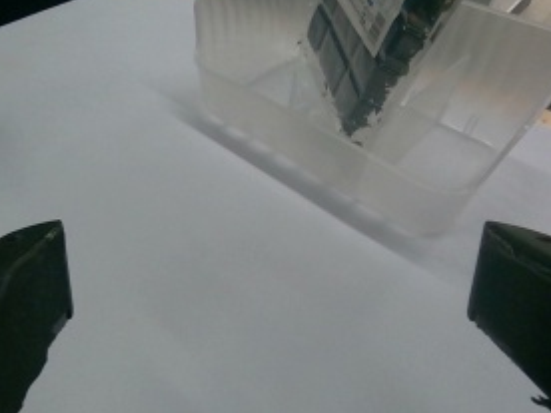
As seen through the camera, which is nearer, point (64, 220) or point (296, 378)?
point (296, 378)

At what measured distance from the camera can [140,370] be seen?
221 mm

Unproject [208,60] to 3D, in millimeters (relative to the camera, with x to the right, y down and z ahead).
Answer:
(-55, -118, 348)

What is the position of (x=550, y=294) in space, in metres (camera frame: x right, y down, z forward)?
(0.045, 0.015, 0.076)

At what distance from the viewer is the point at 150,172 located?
12.49 inches

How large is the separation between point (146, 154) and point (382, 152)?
176 millimetres

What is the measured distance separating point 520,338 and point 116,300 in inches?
8.49

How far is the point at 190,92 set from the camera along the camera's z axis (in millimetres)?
389

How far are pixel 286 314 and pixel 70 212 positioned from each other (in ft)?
0.532

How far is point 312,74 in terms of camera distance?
0.376 m

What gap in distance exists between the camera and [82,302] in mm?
243

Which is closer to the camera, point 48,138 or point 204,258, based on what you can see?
point 204,258

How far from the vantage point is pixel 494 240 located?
88mm

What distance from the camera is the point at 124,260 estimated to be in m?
0.264

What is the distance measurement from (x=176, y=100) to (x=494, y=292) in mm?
336

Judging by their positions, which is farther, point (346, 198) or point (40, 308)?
point (346, 198)

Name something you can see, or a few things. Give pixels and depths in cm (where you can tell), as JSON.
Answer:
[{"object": "tub", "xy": [408, 174]}, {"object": "board", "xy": [378, 44], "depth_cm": 27.9}]

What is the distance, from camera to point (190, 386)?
0.715 feet
